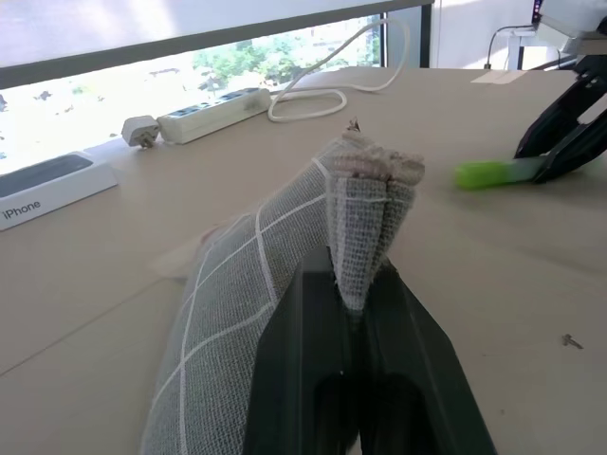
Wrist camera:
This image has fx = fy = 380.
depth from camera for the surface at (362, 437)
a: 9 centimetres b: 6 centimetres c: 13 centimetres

b

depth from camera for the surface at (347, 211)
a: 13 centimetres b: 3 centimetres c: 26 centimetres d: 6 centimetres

d

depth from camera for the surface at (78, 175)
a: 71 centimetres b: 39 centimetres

b

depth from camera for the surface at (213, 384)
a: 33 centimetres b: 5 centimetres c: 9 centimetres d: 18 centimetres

c

